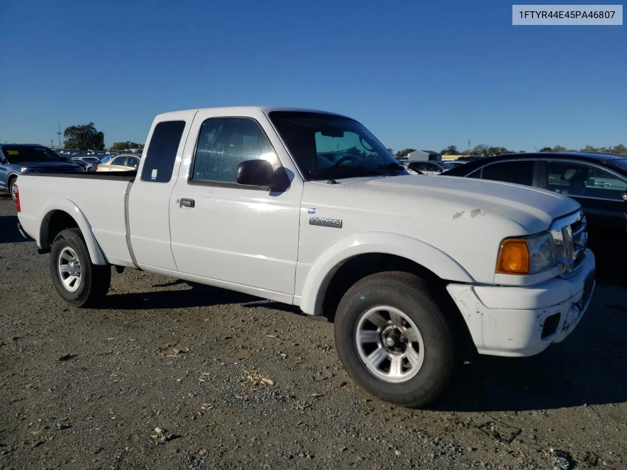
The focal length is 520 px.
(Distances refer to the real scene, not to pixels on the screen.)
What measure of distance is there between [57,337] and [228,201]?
2104mm

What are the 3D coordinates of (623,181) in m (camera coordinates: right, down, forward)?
(3.66, -0.63, 6.11)

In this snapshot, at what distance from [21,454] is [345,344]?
1994mm

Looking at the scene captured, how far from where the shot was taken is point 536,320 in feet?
9.66

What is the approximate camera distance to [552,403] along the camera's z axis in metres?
3.47

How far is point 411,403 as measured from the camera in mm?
3295

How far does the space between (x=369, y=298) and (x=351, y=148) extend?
170cm

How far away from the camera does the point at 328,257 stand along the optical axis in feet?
11.6

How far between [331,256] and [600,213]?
4.23m

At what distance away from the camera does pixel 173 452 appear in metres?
2.87

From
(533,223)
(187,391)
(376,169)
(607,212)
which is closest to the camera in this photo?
(533,223)

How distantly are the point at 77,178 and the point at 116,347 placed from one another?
78.5 inches

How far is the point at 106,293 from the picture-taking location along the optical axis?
18.4ft

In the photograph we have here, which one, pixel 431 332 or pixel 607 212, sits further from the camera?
pixel 607 212

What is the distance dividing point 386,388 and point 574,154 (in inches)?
186

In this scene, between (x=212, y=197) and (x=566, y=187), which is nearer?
(x=212, y=197)

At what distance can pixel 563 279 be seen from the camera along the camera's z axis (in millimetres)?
3197

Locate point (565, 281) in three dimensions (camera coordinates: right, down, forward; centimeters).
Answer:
(153, 28, 315)

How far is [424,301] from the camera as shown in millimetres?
3143

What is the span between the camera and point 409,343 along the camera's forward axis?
3.33 meters

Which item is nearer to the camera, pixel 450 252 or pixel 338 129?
pixel 450 252

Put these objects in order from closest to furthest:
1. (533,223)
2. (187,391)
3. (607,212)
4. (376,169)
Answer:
(533,223), (187,391), (376,169), (607,212)

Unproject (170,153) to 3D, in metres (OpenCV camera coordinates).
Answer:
(-1.28, -0.73, 4.65)
